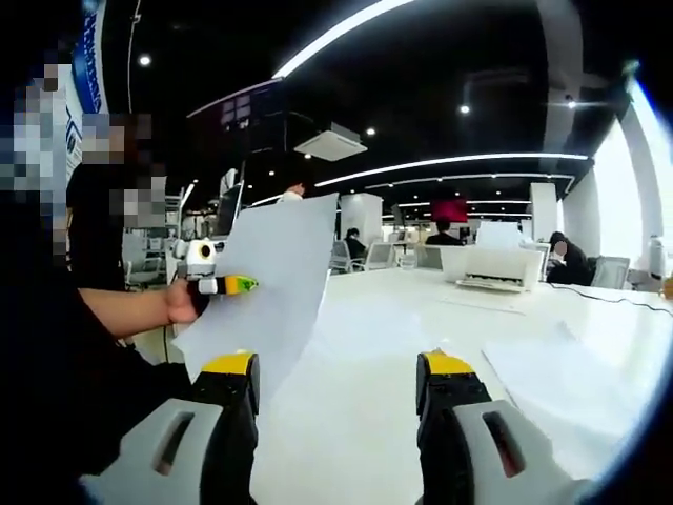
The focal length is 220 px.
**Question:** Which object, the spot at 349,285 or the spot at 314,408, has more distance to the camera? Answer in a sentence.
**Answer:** Given the spot at 349,285 and the spot at 314,408, the farther one from the lens is the spot at 349,285.

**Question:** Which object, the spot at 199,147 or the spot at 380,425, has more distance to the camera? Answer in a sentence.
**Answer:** Given the spot at 199,147 and the spot at 380,425, the farther one from the lens is the spot at 199,147.

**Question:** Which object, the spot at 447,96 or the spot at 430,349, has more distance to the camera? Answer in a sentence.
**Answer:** Given the spot at 447,96 and the spot at 430,349, the farther one from the lens is the spot at 447,96.

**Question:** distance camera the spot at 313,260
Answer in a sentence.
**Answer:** Measured from the camera, the spot at 313,260 is 29.8 centimetres away.

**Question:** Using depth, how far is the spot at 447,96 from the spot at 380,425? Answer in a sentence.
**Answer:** The distance separating the spot at 447,96 and the spot at 380,425 is roughly 331.1 centimetres.

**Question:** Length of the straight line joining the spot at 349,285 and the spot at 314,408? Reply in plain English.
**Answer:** Straight-line distance, the spot at 349,285 to the spot at 314,408: 59.0 centimetres.

